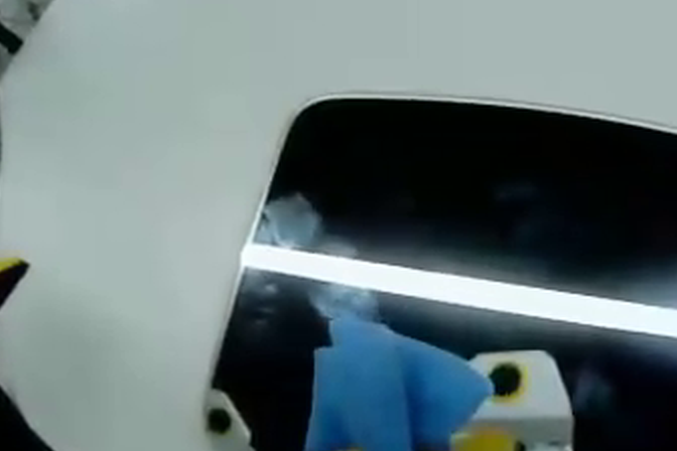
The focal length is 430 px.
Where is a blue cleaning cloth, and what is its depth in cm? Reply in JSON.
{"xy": [393, 395], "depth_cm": 10.8}
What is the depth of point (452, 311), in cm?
14.3
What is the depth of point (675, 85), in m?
0.14
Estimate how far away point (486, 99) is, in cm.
16.3
